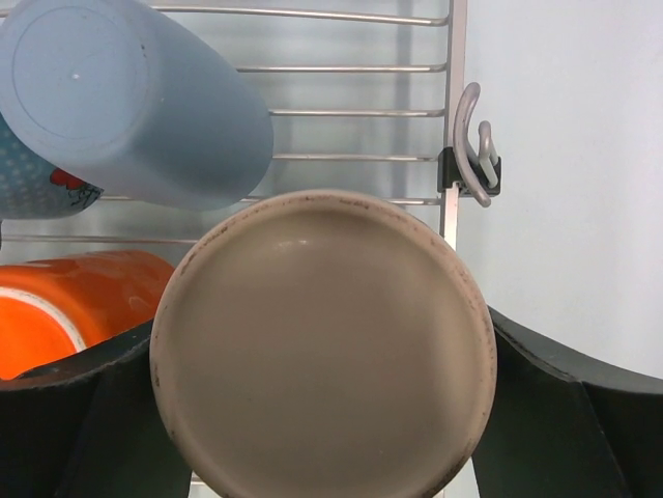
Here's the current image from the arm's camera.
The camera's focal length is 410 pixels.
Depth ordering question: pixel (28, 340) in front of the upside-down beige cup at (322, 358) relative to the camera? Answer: No.
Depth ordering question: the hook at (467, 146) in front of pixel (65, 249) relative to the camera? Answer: Yes.
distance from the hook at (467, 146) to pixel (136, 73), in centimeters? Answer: 11.6 centimeters or so.
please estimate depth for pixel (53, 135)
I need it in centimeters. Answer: That's 11.8 centimeters.
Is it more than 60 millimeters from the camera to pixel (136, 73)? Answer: Yes.
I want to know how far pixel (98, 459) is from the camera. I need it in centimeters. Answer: I'd estimate 7.2 centimeters.
